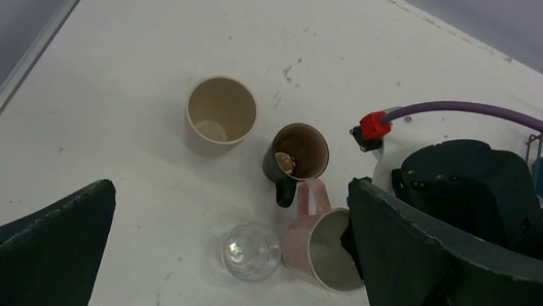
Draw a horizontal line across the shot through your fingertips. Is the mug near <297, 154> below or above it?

Above.

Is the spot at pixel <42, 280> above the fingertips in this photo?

No.

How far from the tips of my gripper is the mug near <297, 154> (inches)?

15.0 inches.

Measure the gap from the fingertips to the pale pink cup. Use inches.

10.2 inches.

